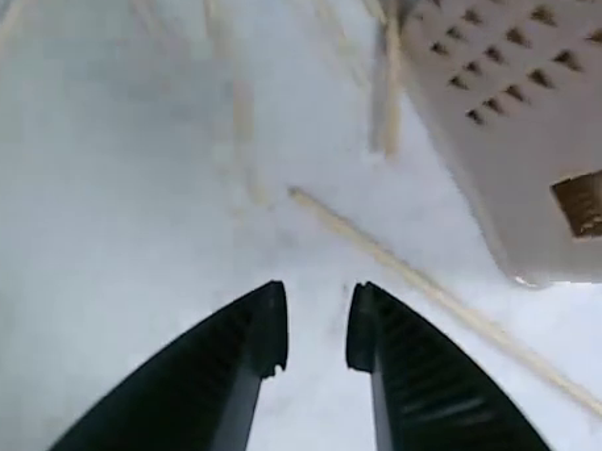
| depth at the spot at pixel (x=412, y=313) | 12.9 cm |
| nearer to lens (the spot at pixel (x=532, y=329) / the spot at pixel (x=420, y=33)) | the spot at pixel (x=420, y=33) |
| camera-to-spot at pixel (x=585, y=355) distance | 27.4 cm |
| straight-line distance the spot at pixel (x=412, y=313) to the spot at pixel (x=532, y=329) | 16.5 cm |
